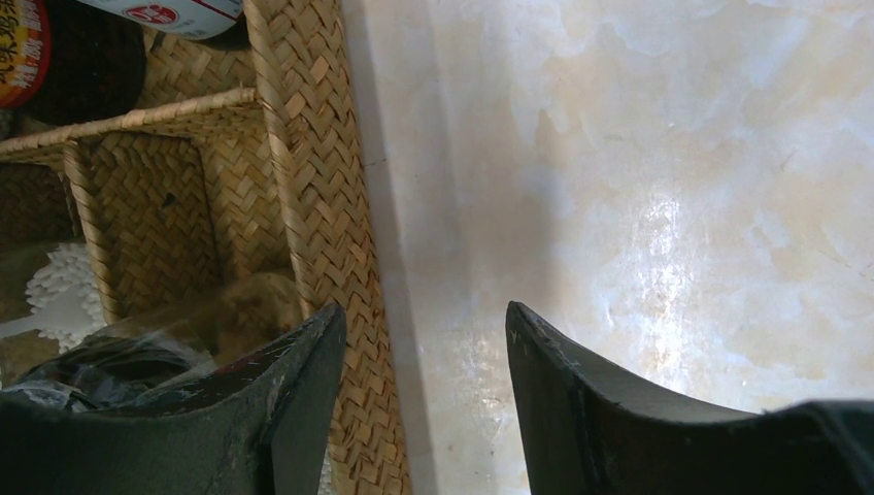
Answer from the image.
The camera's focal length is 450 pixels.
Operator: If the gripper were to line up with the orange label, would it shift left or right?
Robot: left
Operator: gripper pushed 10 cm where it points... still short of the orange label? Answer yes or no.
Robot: No.
